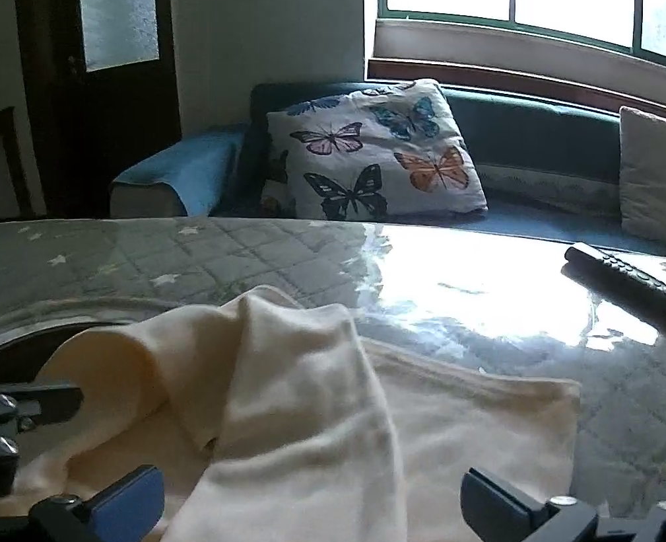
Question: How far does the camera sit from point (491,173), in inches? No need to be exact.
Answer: I'd say 65 inches.

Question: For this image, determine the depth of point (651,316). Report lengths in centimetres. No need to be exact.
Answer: Close to 37 centimetres.

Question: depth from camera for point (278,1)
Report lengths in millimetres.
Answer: That's 1710 millimetres.

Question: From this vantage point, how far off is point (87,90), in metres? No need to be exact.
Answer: 2.17 metres or so.

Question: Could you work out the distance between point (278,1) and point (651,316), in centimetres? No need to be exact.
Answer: About 179 centimetres.

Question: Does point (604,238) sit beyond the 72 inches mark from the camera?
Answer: No.

